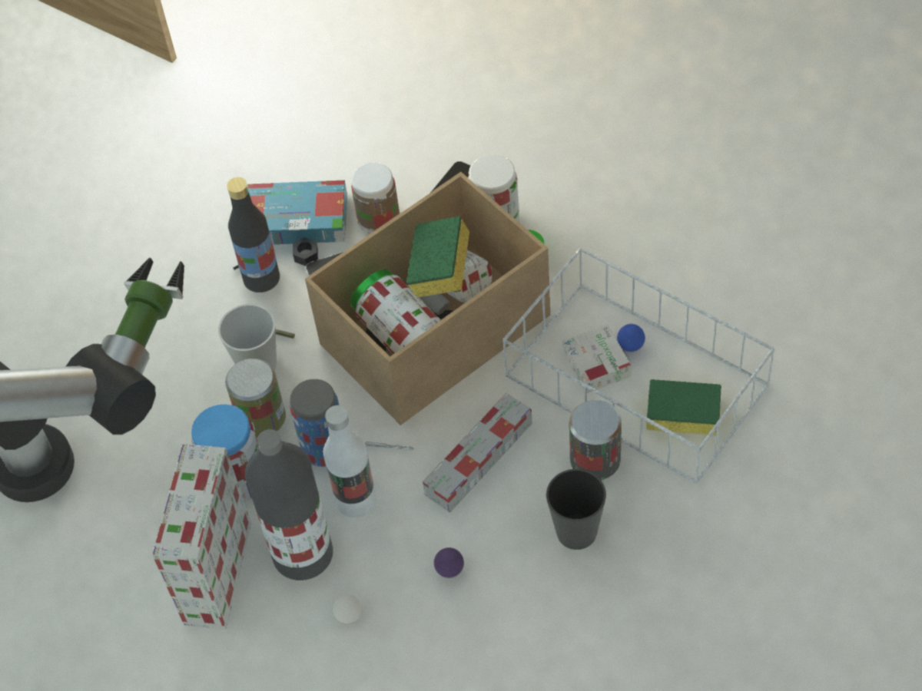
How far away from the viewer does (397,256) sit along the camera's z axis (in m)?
2.648

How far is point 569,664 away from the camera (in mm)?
2340

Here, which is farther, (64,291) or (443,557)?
(64,291)

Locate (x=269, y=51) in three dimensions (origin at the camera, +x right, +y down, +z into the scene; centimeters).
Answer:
(-33.8, -51.8, 303.5)

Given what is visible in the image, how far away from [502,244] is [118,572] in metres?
0.755

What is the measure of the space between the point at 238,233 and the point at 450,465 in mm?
490

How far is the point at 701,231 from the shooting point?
9.012ft

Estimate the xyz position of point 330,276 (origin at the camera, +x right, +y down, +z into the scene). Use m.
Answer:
(-0.193, -0.103, 2.559)

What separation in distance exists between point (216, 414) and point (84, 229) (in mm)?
559

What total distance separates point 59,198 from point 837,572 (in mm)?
1402

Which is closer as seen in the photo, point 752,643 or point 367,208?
point 752,643

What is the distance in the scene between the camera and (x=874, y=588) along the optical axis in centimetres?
237.5

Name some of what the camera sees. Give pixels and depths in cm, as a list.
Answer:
- box [303, 209]: 277.6 cm

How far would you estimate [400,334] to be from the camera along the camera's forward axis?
2.525m

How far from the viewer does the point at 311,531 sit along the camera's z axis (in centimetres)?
234.6

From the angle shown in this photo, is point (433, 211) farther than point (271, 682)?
Yes

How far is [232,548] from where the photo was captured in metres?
2.400

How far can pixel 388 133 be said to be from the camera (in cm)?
290.8
